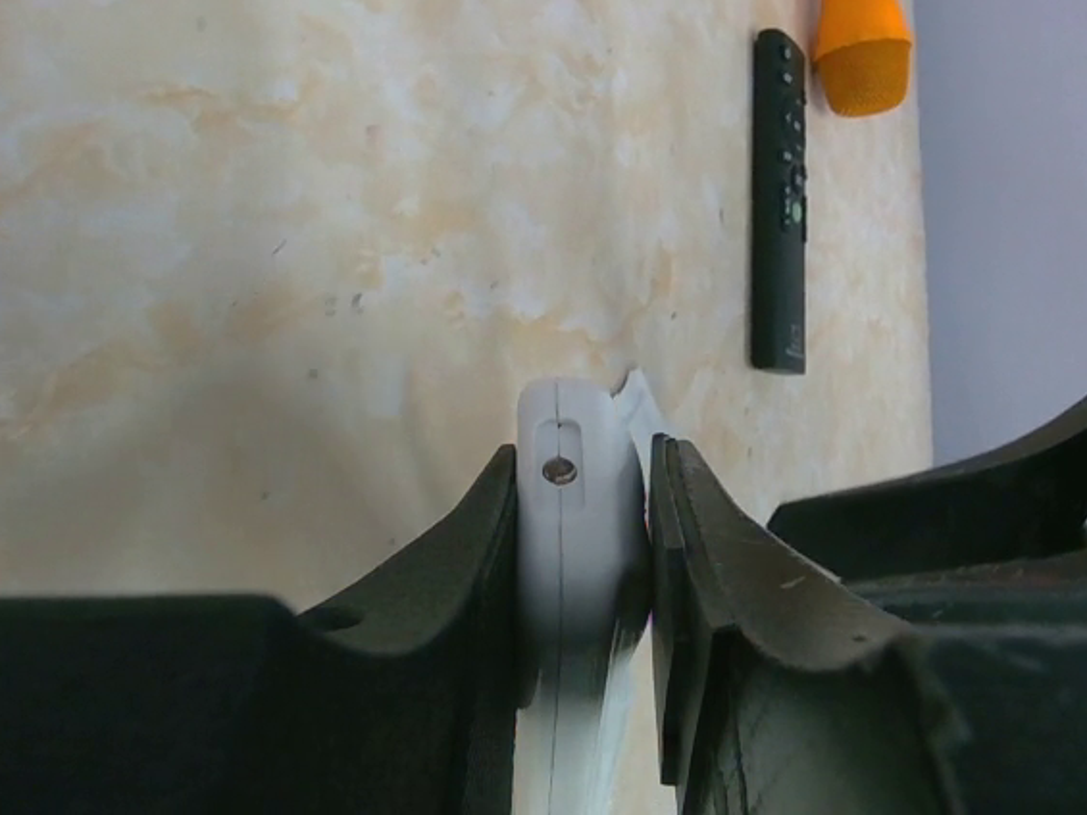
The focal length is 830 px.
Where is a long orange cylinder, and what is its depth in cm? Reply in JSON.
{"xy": [860, 45], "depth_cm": 41.4}
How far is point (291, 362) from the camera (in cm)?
16.7
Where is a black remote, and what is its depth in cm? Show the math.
Location: (776, 70)
Opposite edges: (777, 371), (781, 31)
Size in the image = sqrt((781 - 777)**2 + (371 - 31)**2) = 340 px
True size ~ 15.1 cm
Depth = focal length * true size / size in the image = 830 * 15.1 / 340 = 36.9 cm
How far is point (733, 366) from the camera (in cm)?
34.5
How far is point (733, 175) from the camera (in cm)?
35.1
